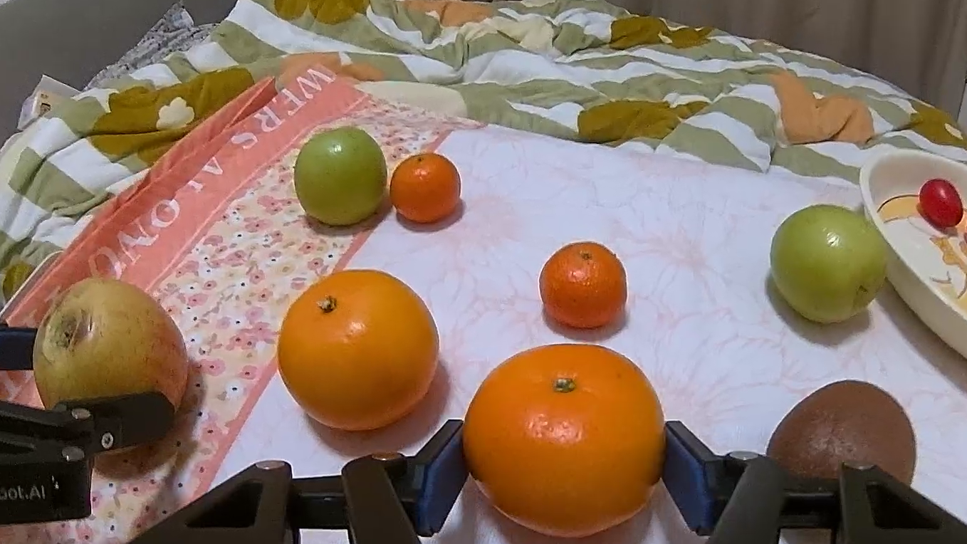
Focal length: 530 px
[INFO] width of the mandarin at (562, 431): 49mm
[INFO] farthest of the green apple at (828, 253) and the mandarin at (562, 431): The green apple
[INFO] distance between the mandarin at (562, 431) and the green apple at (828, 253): 150mm
